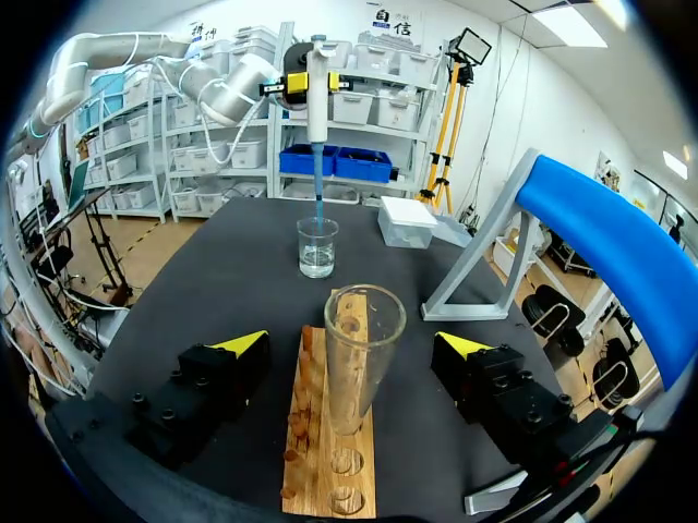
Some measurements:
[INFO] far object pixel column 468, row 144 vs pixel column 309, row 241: pixel column 468, row 144
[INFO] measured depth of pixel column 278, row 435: 167 mm
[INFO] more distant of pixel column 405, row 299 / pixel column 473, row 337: pixel column 405, row 299
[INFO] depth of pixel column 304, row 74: 203 mm
